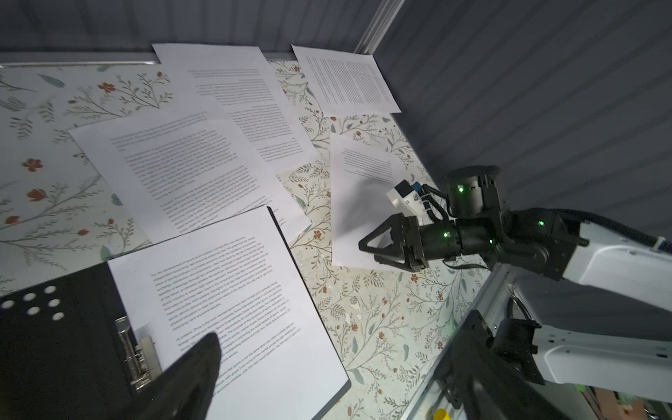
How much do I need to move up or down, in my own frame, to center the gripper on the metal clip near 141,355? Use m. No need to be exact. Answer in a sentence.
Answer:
It's 0.18 m down.
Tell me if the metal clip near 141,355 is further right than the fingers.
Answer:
no
